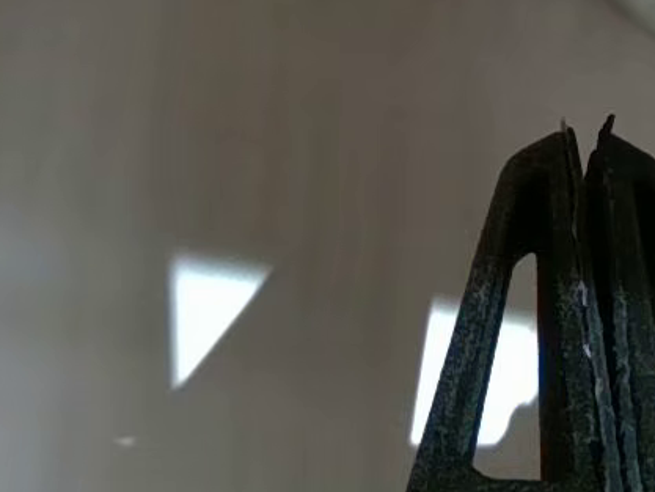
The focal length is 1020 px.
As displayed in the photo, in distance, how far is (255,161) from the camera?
0.181 m

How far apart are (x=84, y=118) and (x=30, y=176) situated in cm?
1.3

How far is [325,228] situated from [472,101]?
36 millimetres

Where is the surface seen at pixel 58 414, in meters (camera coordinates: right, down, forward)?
(-0.041, 0.026, 0.171)

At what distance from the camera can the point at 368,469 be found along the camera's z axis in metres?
0.178

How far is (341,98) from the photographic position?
18.4cm

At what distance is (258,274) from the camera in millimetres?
179

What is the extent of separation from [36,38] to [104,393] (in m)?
0.059

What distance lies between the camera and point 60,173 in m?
0.176

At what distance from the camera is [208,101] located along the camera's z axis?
0.593ft

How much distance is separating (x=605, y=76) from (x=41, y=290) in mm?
108

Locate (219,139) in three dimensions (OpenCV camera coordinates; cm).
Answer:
(-1.8, -1.8, 18.0)

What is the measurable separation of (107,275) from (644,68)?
0.107 m

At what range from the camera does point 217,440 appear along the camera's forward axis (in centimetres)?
17.4

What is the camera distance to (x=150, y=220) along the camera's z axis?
0.581 feet

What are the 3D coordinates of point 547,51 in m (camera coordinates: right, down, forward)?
(0.042, -0.037, 0.191)

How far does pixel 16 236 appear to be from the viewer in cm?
17.4
